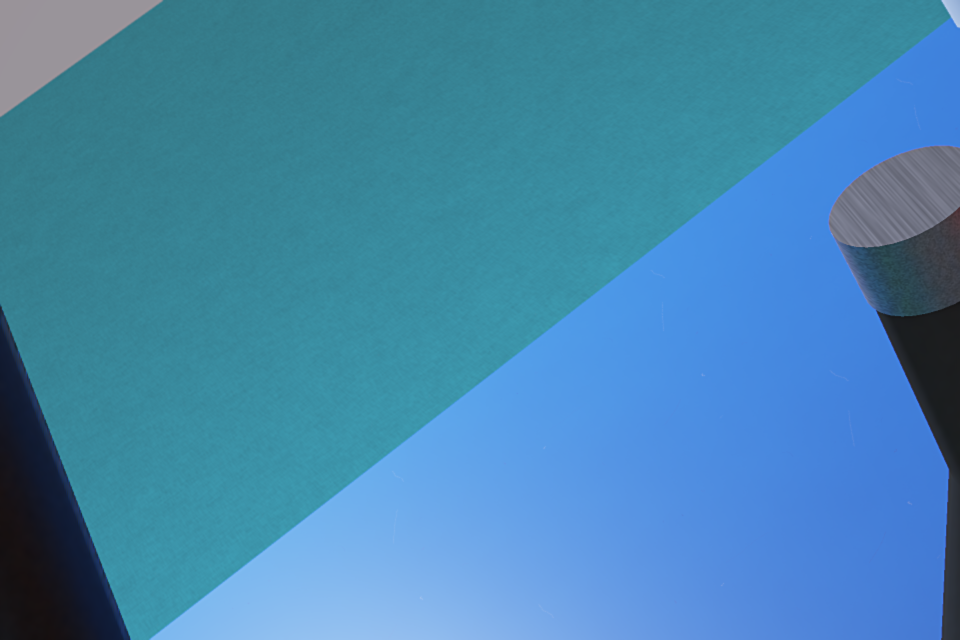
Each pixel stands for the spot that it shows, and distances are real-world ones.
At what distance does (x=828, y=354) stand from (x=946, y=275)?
0.530m

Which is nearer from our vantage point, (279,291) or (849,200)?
(849,200)

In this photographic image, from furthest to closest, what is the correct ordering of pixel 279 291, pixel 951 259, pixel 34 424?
pixel 279 291 → pixel 34 424 → pixel 951 259

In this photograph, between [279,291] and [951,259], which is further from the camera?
[279,291]

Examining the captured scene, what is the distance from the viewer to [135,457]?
128.50 inches

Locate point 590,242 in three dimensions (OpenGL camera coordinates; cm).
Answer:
(15.1, 10.6, -310.0)

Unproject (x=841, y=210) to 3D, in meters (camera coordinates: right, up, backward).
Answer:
(0.069, 0.021, -0.430)

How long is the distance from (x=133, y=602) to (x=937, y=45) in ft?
6.668

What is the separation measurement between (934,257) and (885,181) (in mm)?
23

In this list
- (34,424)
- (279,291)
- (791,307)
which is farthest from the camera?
(279,291)

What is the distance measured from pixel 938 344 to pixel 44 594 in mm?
185

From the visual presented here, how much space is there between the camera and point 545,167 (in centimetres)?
334.3

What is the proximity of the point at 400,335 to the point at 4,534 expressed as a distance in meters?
2.708

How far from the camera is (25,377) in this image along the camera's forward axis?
47.1 centimetres

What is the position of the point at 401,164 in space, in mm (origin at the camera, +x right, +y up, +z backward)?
(-125, 247, -3598)

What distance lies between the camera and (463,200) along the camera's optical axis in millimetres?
3391

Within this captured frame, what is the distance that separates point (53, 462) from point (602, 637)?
1.423 feet

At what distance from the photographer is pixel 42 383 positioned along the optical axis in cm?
361.9

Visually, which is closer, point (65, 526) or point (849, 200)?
point (849, 200)

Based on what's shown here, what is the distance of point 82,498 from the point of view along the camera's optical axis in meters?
3.246

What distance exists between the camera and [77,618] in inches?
18.36

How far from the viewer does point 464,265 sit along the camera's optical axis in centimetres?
322.8

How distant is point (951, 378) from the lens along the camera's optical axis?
43.0cm
